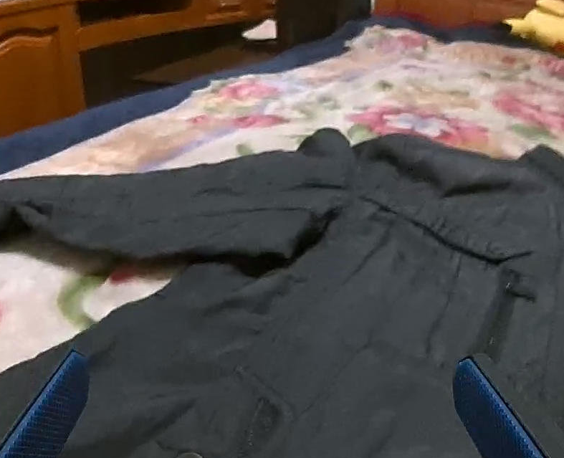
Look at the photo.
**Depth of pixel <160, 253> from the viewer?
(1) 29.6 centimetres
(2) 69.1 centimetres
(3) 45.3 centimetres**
1

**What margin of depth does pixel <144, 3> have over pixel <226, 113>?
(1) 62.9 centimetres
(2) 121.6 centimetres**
1

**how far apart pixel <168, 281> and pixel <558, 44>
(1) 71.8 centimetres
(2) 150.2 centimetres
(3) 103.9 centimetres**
2

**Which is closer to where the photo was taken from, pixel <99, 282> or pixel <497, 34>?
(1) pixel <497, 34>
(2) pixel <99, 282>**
2

